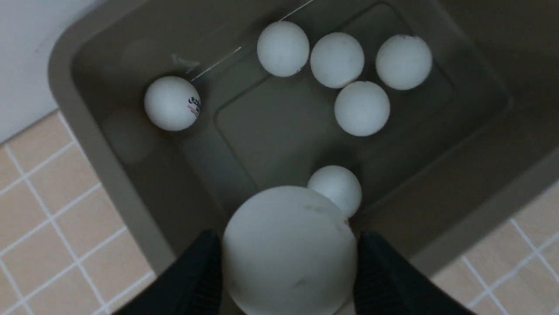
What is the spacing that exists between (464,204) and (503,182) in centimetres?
2.4

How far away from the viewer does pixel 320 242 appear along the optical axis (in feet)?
0.332

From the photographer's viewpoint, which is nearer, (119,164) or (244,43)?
(119,164)

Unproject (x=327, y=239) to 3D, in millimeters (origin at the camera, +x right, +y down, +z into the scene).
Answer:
(12, 20, 102)

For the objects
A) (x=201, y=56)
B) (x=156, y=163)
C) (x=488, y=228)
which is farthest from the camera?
(x=201, y=56)

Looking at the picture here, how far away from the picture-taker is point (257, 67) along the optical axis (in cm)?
31.8

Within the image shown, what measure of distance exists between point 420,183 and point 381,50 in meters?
0.103

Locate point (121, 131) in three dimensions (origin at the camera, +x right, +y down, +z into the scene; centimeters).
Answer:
(-9.9, -1.9, 24.5)

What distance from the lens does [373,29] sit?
320mm

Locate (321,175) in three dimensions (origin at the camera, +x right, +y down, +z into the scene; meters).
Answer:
(0.028, 0.009, 0.278)

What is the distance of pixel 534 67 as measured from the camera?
0.285 metres

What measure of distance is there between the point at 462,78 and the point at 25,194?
0.354 meters

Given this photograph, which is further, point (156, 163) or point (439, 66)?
point (439, 66)

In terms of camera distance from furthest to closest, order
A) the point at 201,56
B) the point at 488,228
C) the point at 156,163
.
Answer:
the point at 201,56 → the point at 156,163 → the point at 488,228

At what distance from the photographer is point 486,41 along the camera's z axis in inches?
12.20

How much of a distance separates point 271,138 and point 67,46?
14.9 cm

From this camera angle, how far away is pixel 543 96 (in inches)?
11.30

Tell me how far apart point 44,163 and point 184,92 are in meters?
0.132

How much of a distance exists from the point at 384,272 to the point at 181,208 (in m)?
0.185

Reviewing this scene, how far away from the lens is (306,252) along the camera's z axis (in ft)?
0.326

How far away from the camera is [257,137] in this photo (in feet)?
1.018

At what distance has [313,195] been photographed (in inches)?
4.37
